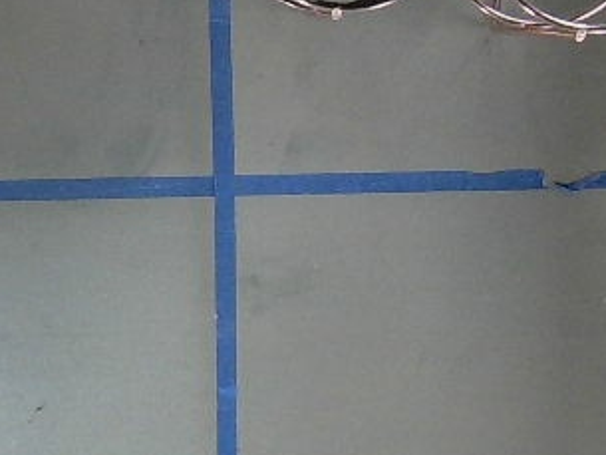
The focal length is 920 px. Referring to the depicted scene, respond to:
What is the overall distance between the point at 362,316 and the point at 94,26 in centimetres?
18.8

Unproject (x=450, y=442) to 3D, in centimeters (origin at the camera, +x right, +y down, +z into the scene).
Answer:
(7.4, 10.8, 47.2)

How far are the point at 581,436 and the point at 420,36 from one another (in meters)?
0.219

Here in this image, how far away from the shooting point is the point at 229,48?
0.419m

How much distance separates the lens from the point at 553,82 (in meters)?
0.435

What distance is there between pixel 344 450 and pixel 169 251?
0.442ft

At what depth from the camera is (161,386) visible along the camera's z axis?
45.2 centimetres

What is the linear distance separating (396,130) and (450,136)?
2.6 centimetres

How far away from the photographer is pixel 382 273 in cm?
44.9

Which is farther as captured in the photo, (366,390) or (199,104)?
(366,390)

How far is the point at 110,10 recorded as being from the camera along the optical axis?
0.410 metres

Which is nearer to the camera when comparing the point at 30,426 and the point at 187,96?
the point at 187,96

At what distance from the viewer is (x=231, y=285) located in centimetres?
44.4

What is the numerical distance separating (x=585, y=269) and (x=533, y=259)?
0.087 feet

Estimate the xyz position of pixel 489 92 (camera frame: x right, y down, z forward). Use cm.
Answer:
(8.8, -6.4, 43.4)

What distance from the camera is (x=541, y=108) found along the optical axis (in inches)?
17.23

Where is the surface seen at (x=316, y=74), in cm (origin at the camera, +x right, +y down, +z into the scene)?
(0.6, -7.1, 42.5)

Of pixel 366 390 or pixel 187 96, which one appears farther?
pixel 366 390

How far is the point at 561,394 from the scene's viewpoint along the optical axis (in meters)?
0.472

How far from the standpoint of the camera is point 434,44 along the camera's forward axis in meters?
0.427

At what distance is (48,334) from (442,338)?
19.2 cm
